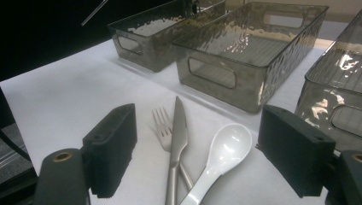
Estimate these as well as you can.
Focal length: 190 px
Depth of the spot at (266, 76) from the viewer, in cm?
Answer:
Roughly 21.8 centimetres.
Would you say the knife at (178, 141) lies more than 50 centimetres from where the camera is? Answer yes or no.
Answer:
No.
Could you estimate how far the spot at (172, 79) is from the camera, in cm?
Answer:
Roughly 35.3 centimetres.
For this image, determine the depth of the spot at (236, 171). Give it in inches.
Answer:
Roughly 7.8 inches.
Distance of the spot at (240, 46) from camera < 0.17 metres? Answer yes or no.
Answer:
No.
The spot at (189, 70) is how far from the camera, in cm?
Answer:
Roughly 29.8 centimetres.
